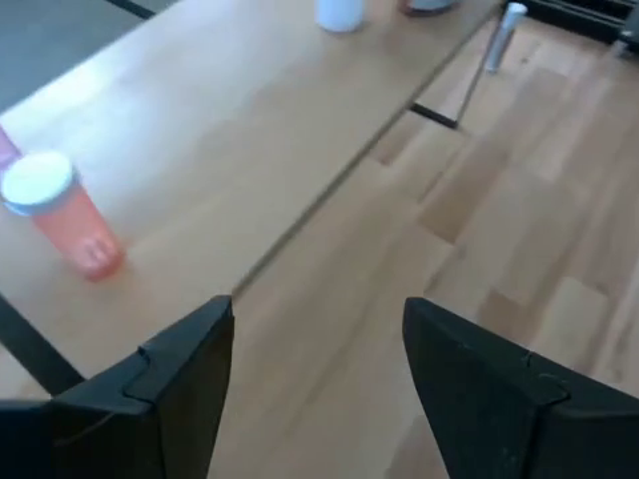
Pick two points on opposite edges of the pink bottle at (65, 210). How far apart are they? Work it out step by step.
Real size: about 6.4 cm
Opposite edges: (15, 160), (119, 264)
Apparent size = sqrt((119 - 15)^2 + (264 - 160)^2) = 147 px
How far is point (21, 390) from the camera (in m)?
0.322
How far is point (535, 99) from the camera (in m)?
0.479
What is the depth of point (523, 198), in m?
0.406
